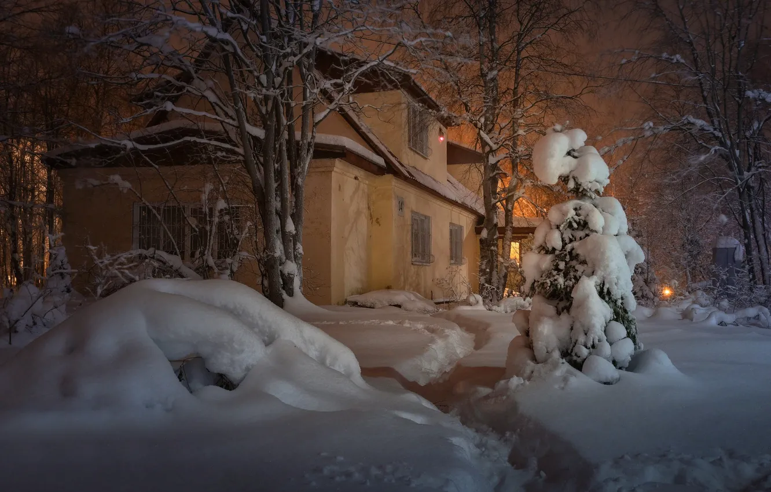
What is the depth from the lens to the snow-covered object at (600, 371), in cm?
484.4
